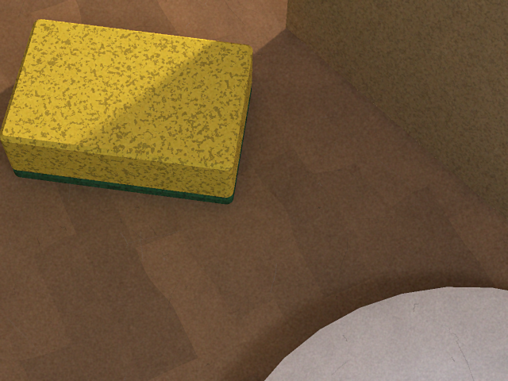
The depth of the sponge at (129, 111) is 0.422 meters.
The depth of the spot at pixel (255, 351) is 0.408 meters.
The spot at pixel (194, 58) sits 0.436 meters from the camera.
Of the spot at pixel (453, 23) and the spot at pixel (475, 240), the one farther from the camera is the spot at pixel (475, 240).
The z-distance from the camera to the spot at pixel (380, 373) is 0.393 meters.
